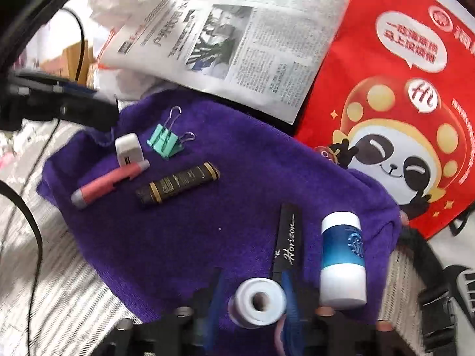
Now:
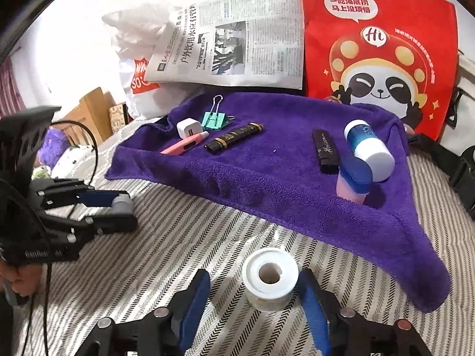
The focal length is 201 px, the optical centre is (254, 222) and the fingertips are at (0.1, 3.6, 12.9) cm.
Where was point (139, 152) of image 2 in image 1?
[57, 185]
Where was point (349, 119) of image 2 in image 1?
[338, 196]
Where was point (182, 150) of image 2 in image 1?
[109, 188]
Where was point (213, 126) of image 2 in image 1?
[160, 150]
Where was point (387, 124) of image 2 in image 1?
[382, 216]
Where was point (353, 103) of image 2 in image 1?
[352, 168]
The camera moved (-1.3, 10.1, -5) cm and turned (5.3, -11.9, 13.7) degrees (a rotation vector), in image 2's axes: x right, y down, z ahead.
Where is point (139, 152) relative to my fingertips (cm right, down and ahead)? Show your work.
Same point in image 1: (57, 185)
Lens distortion: too large to triangulate
Estimated depth: about 18.8 cm
Right of the camera: about -12.9 cm
Down from the camera: about -7.8 cm
Offset = (right, down, depth) - fingertips = (-12.9, -7.8, 18.8) - (0.1, 3.6, 12.9) = (-13.0, -11.4, 5.9) cm
If I closed now, would that point be between the fingertips? no
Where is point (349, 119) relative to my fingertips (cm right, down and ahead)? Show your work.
Same point in image 1: (338, 196)
Lens distortion: too large to triangulate
Estimated depth: about 22.6 cm
Right of the camera: about 13.0 cm
Down from the camera: about -14.1 cm
Offset = (right, down, depth) - fingertips = (13.0, -14.1, 22.6) - (0.1, 3.6, 12.9) = (12.9, -17.7, 9.7) cm
If I closed now, would that point be between the fingertips? no
